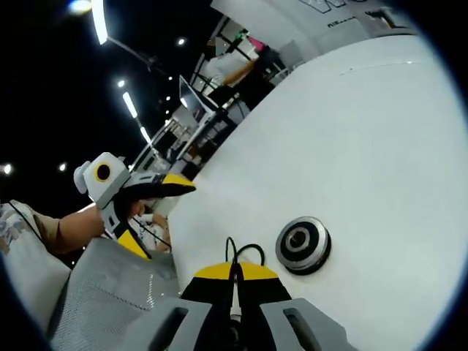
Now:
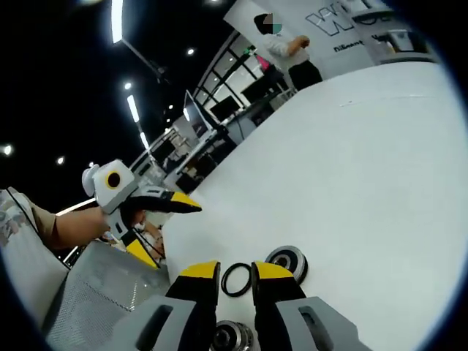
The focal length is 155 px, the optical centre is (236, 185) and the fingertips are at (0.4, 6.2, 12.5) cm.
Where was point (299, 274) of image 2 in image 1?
[322, 252]
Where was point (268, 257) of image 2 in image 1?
[281, 233]
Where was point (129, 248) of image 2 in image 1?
[119, 241]
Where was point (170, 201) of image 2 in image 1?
[161, 184]
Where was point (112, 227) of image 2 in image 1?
[105, 221]
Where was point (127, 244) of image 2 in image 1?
[118, 236]
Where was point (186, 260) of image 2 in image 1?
[192, 248]
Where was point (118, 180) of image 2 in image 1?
[108, 172]
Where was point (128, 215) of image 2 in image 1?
[122, 207]
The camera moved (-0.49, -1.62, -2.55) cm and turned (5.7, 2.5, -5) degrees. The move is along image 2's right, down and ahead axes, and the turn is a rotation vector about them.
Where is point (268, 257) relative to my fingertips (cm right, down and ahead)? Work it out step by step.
Match in image 1: (281, 233)
Lens distortion: small
With the camera's turn undone = (281, 233) rotated by (-5.7, -2.5, 5) degrees = (270, 253)
Shift in y = 253 - 257 = -4 px, too small to triangulate
Depth: about 14.1 cm
Right of the camera: about 3.3 cm
Down from the camera: about 7.3 cm
Offset = (right, down, depth) - fingertips = (3.3, 7.3, 14.1) - (0.4, 6.2, 12.5) = (2.9, 1.1, 1.6) cm
Between the fingers? no
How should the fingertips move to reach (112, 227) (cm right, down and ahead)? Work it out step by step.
Match in image 1: (105, 221)
Lens distortion: too large to triangulate
Depth: about 16.4 cm
Right of the camera: about -17.8 cm
Down from the camera: about 6.0 cm
Offset = (right, down, depth) - fingertips = (-17.8, 6.0, 16.4) - (0.4, 6.2, 12.5) = (-18.2, -0.2, 3.9) cm
Between the fingers? no
